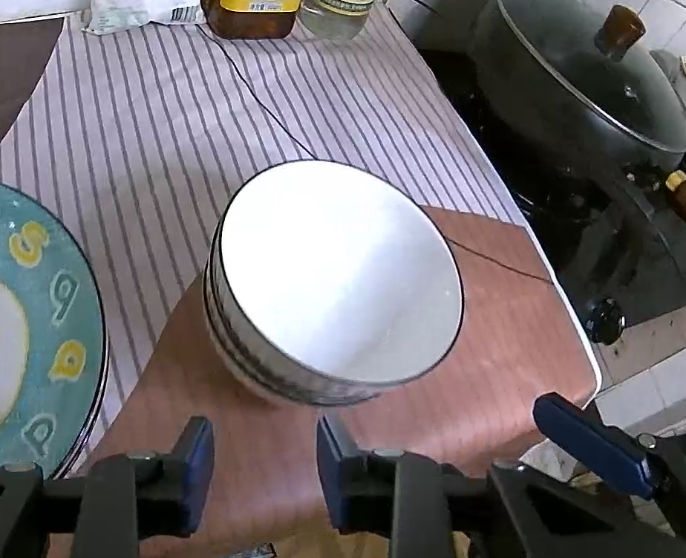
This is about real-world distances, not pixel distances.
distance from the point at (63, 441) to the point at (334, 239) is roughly 17 cm
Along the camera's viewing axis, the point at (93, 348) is 25 cm out.
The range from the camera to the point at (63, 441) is 23 cm.
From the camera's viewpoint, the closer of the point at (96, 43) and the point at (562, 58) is the point at (96, 43).
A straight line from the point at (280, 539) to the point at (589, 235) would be 43 cm long.
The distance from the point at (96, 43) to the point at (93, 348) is 29 cm.
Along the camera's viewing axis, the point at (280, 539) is 29 cm out.
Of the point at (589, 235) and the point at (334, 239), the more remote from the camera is the point at (589, 235).
